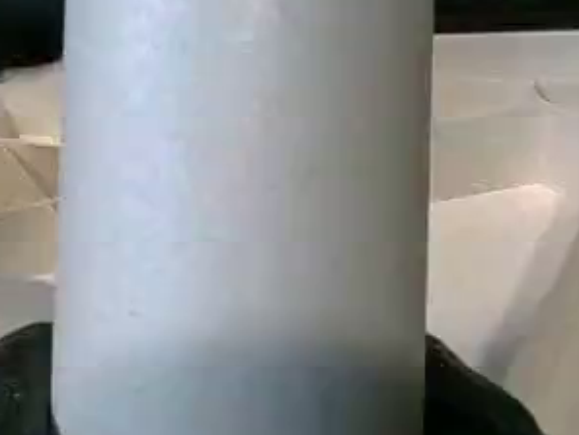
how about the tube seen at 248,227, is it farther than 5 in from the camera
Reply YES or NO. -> NO
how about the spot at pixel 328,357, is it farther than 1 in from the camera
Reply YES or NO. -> YES
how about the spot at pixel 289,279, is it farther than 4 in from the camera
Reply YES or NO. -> NO
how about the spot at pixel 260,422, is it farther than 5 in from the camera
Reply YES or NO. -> NO
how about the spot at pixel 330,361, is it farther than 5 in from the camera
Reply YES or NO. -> NO
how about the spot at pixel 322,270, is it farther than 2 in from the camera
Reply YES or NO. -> YES
